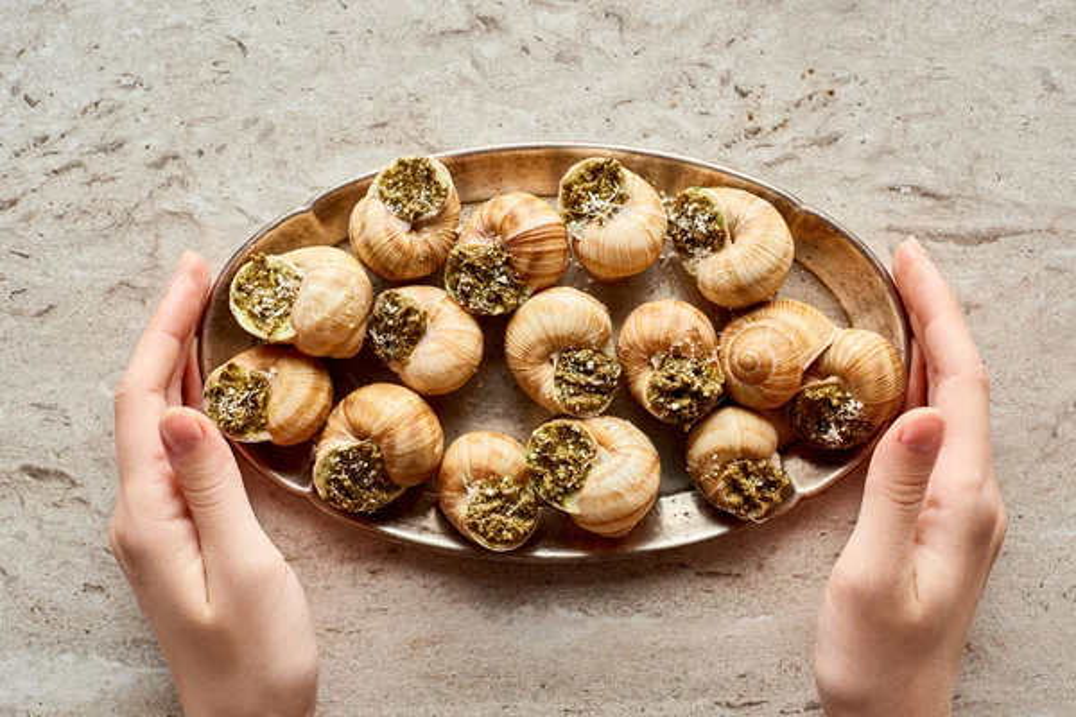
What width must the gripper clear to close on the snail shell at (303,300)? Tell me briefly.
To grasp the snail shell at (303,300), the gripper must open about 44 mm.

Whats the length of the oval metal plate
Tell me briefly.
In real life, the oval metal plate is about 230 mm long.

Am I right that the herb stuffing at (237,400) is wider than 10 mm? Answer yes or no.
Yes.

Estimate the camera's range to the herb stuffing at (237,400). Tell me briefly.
The herb stuffing at (237,400) appears at a camera distance of 480 mm.

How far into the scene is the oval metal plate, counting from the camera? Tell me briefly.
The oval metal plate appears at a camera distance of 507 mm.

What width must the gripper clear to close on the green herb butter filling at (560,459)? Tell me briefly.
The real width of the green herb butter filling at (560,459) is roughly 21 mm.

